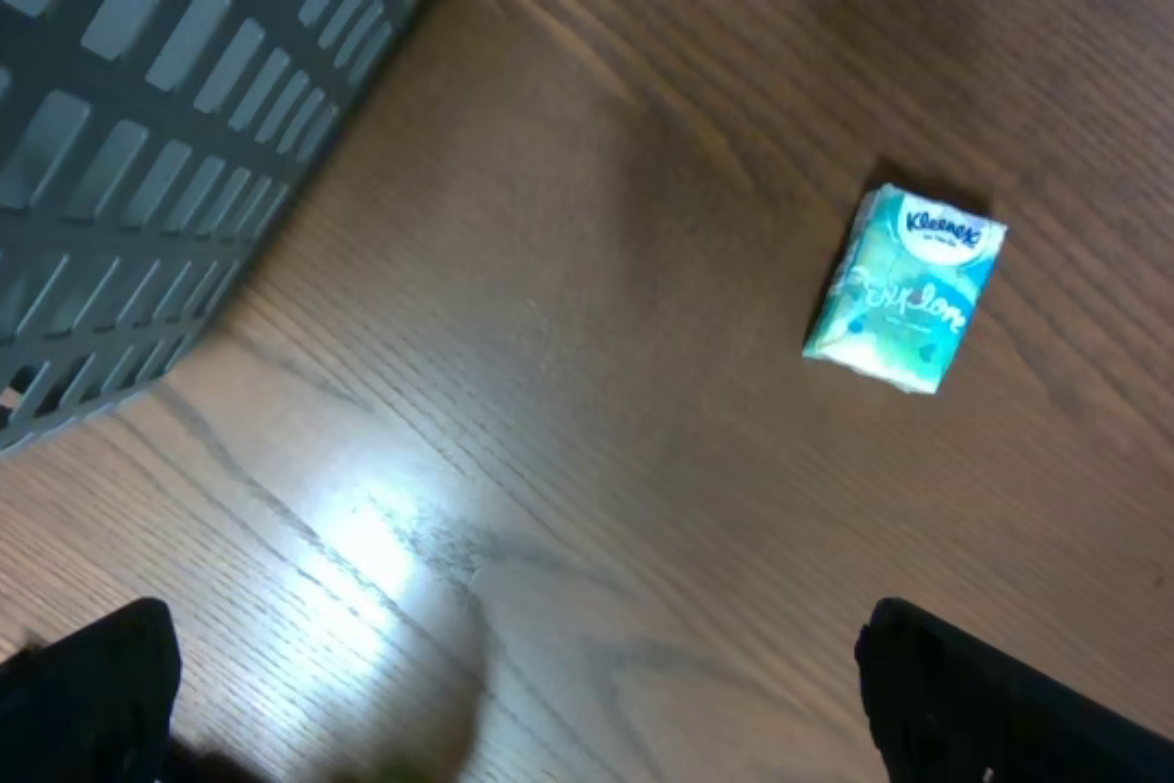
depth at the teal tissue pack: 28 cm
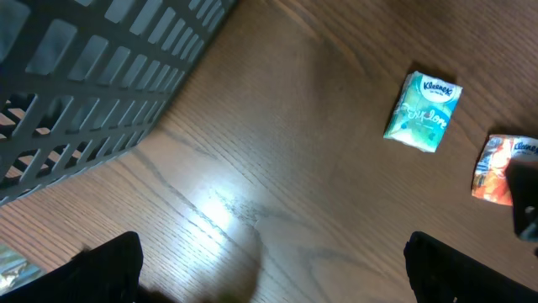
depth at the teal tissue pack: 28 cm
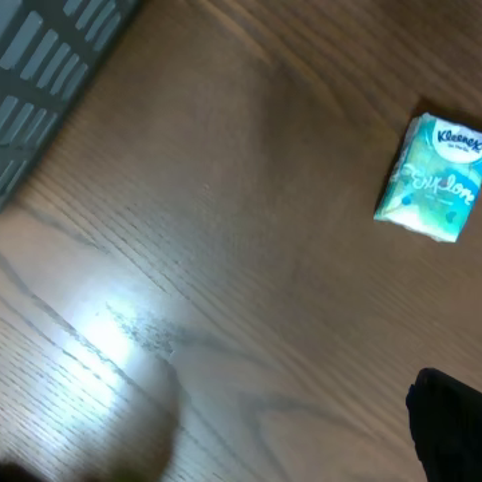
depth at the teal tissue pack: 28 cm
